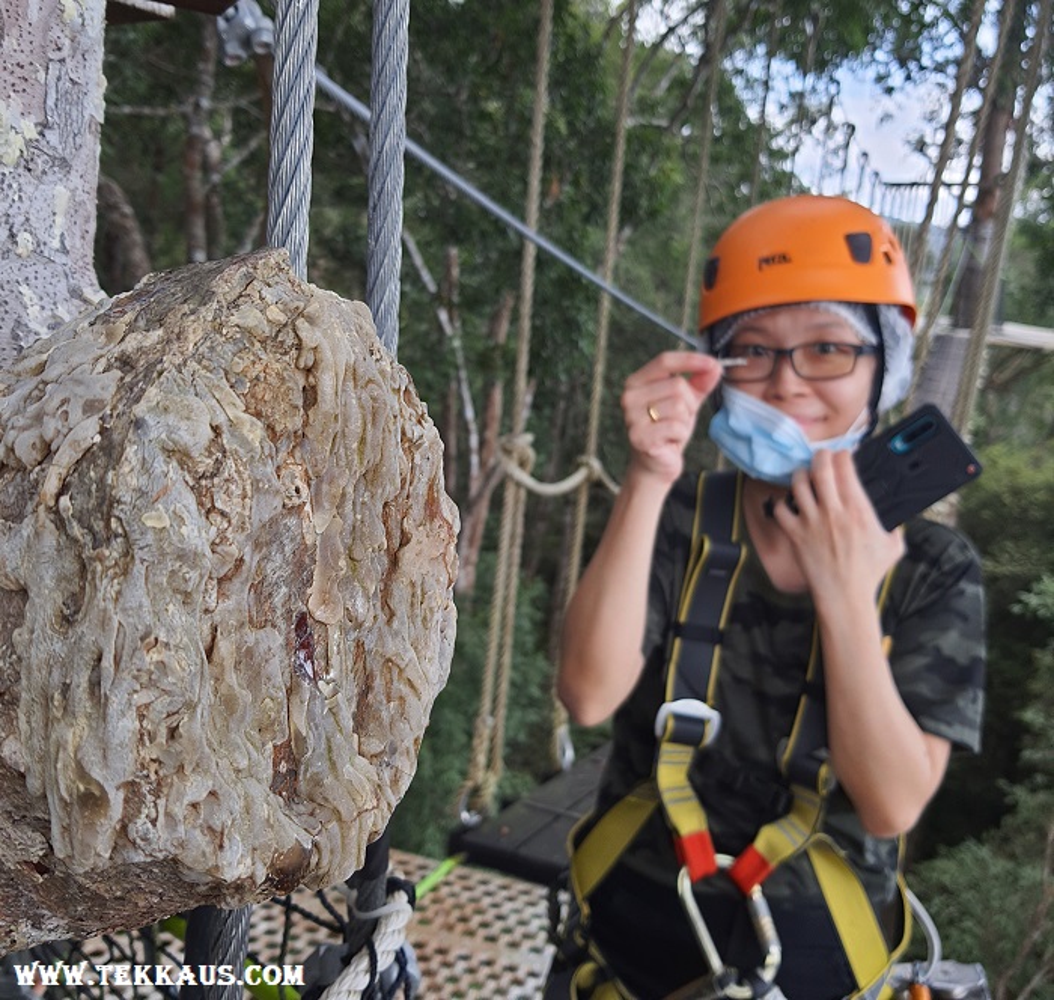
The real-world distance between the blue face mask at column 770, row 437 and the eyeglasses at column 798, row 357 is approximately 0.077 m.
The real-world distance between the spot at pixel column 59, row 21 and the orange helmet at column 804, row 259 is approximately 0.689 m.
The real-world distance between the spot at pixel column 163, row 509 and the spot at pixel column 877, row 810 is approximately 0.678 m.
The distance from the camera to the orange helmet is 1.245 m.
Measured from the camera, the eyeglasses is 1.234 m away.
In the comparison between the blue face mask and the spot at pixel column 163, row 509, the closer to the camera is the spot at pixel column 163, row 509.
